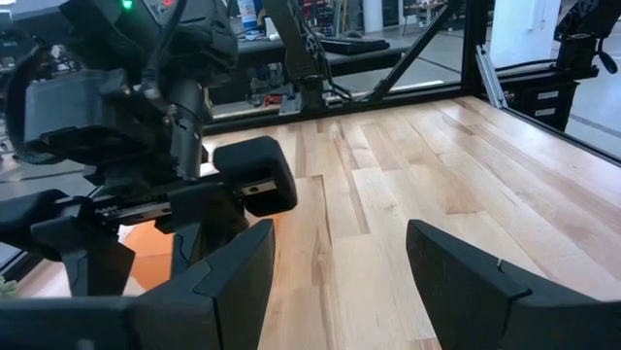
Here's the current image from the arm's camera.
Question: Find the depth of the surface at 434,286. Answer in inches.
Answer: 3.4 in.

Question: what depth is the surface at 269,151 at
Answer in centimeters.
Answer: 18.0 cm.

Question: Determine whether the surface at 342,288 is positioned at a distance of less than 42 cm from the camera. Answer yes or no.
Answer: Yes.

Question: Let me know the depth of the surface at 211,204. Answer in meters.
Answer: 0.181 m.

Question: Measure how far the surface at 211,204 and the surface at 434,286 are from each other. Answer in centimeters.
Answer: 13.3 cm.

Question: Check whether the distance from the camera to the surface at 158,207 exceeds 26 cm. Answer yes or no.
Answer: No.

